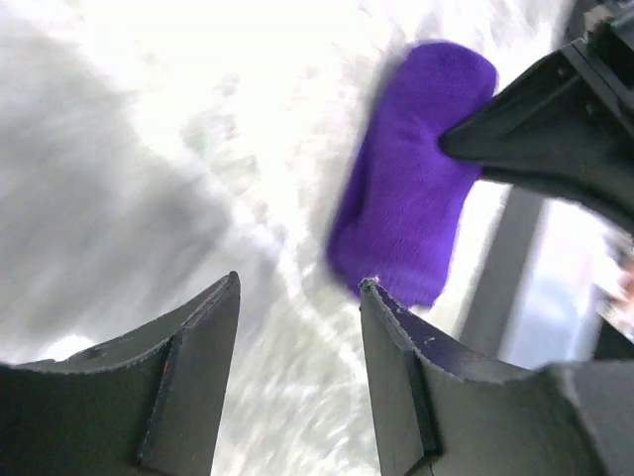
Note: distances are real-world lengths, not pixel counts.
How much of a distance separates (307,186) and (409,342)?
0.491ft

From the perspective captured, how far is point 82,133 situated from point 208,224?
63 millimetres

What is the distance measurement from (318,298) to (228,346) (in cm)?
11.8

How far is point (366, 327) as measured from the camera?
0.139 metres

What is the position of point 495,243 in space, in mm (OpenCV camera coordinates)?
(191, 3, 409)

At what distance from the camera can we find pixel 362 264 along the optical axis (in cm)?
20.7

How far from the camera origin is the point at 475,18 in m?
0.320

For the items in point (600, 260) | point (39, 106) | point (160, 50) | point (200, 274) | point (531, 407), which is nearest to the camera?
point (531, 407)

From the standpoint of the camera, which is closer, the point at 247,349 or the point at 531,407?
the point at 531,407

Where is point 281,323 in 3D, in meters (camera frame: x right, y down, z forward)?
(-0.020, 0.048, 0.225)

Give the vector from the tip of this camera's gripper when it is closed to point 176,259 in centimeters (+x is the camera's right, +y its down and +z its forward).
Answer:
(-5.7, -0.9, 2.7)

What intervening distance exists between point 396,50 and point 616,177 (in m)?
0.159

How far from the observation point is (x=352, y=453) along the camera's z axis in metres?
0.293

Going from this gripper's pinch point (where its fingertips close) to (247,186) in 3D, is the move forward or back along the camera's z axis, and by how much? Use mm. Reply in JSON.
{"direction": "forward", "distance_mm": 47}

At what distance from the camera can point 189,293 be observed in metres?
0.183

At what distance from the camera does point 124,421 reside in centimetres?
6.2

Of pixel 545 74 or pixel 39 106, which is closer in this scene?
pixel 39 106

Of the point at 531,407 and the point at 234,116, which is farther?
the point at 234,116

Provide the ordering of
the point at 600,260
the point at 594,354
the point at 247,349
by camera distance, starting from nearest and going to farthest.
the point at 247,349 → the point at 600,260 → the point at 594,354

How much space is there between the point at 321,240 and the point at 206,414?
0.143 m

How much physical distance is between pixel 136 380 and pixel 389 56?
0.251 metres

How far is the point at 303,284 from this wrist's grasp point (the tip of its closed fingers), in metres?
0.083

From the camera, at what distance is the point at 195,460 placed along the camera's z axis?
9.8 centimetres

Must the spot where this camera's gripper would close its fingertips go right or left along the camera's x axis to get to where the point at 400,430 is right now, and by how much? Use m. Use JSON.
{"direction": "right", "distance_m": 0.024}

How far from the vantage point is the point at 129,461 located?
0.226 ft

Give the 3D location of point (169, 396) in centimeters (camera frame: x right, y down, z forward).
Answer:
(-3.0, 3.2, 8.0)

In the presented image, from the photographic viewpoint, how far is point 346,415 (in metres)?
0.280
